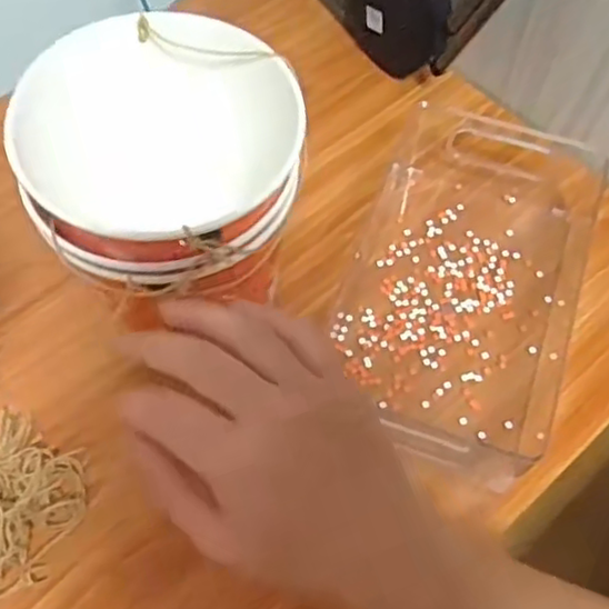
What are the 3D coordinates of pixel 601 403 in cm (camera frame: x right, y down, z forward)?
(21.7, 7.3, 52.1)

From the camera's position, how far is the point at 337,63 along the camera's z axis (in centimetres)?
69.2

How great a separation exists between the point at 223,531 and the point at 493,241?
0.37 meters

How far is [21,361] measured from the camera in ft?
1.73

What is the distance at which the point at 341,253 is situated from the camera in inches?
22.04

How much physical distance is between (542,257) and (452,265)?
0.229 ft

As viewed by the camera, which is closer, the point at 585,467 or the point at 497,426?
the point at 497,426

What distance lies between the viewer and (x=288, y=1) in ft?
2.32

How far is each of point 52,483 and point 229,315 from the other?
23.1cm

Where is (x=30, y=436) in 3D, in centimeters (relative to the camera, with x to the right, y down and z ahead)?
(-18.8, 9.0, 48.3)

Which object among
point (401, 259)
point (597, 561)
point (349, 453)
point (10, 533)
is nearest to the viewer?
point (349, 453)

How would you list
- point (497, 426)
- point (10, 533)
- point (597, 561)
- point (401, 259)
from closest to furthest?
point (10, 533), point (497, 426), point (401, 259), point (597, 561)

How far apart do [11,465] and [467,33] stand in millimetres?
469

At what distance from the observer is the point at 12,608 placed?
1.409 ft

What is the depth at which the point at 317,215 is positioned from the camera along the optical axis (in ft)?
1.88

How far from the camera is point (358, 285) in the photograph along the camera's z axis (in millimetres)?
549

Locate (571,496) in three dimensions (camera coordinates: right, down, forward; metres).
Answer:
(0.475, 0.341, 1.258)

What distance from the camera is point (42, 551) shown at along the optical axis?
0.45m

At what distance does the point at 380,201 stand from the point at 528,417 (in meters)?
0.21

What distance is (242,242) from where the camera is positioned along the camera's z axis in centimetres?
39.9

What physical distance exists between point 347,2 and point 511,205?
249 millimetres
